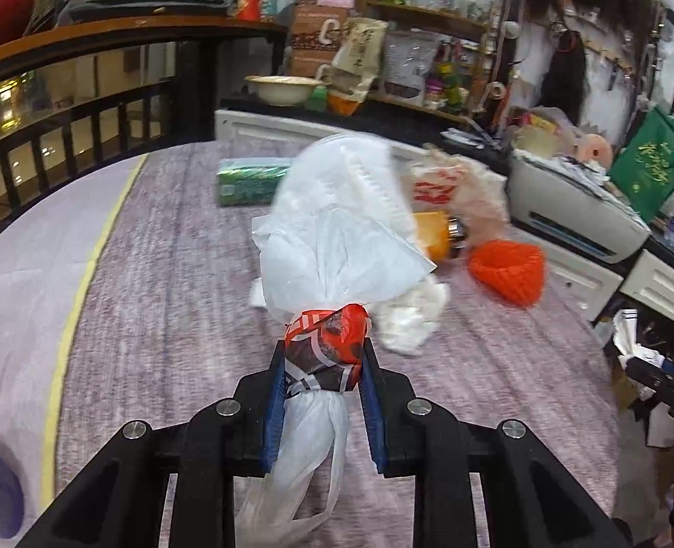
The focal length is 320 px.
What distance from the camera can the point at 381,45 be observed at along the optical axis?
572mm

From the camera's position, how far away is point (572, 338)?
257 millimetres

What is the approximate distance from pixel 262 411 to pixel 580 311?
0.381m

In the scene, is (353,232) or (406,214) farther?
(406,214)

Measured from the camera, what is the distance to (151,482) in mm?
53

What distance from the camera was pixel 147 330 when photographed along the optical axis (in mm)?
203

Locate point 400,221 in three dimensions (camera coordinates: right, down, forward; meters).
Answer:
(0.044, -0.036, 0.215)

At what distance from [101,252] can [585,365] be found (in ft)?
1.645

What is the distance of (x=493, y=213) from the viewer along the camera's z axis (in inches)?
11.31

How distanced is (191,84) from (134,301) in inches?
50.60

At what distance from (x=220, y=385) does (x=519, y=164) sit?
68.2cm

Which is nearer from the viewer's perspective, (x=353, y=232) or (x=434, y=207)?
(x=353, y=232)

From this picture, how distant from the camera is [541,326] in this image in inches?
10.51

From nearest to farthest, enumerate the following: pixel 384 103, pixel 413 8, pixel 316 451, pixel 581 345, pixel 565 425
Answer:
pixel 316 451 → pixel 565 425 → pixel 581 345 → pixel 413 8 → pixel 384 103

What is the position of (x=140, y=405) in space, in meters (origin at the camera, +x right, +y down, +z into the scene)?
(-0.123, 0.083, 0.158)

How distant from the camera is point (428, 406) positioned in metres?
0.077

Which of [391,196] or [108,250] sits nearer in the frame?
[391,196]

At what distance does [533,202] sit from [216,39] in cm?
132.1

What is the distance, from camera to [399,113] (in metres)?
0.779

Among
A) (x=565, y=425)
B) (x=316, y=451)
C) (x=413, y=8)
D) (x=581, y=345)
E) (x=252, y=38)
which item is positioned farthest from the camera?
(x=252, y=38)

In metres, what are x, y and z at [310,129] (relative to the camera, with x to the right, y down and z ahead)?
(-0.063, -0.350, 0.705)

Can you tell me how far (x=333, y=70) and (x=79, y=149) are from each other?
101.0 cm

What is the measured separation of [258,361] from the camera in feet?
0.665
